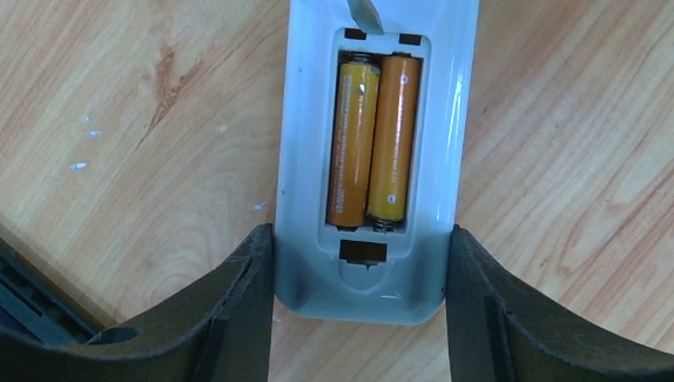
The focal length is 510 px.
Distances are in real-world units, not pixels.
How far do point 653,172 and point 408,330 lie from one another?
0.293ft

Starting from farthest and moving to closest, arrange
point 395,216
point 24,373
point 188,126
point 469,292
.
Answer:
point 188,126, point 395,216, point 469,292, point 24,373

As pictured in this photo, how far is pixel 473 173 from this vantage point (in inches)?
5.89

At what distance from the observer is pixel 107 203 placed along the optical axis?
15.5 centimetres

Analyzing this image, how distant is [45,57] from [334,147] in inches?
3.52

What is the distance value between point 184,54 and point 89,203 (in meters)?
0.053

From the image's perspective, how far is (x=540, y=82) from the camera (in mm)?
145

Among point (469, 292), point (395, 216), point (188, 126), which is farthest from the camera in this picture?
point (188, 126)

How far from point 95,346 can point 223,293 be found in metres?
0.031

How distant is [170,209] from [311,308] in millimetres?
53

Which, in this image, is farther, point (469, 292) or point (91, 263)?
point (91, 263)

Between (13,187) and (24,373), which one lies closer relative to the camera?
(24,373)

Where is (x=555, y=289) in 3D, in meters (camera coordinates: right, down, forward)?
(0.068, 0.031, 0.154)

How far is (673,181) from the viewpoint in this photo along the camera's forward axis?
0.147 m

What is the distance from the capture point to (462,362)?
0.113 m

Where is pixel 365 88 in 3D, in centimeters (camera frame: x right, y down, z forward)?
(0.7, -2.6, 12.6)

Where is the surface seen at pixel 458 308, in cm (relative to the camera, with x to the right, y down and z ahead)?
(2.8, 2.7, 11.7)

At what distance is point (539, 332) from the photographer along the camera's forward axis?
7.7 centimetres

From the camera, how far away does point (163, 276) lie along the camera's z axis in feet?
0.519

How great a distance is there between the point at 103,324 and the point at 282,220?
0.236ft

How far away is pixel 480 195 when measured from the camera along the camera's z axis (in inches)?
5.93

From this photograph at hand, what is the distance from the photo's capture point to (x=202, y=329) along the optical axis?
0.080 m

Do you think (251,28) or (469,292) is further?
(251,28)
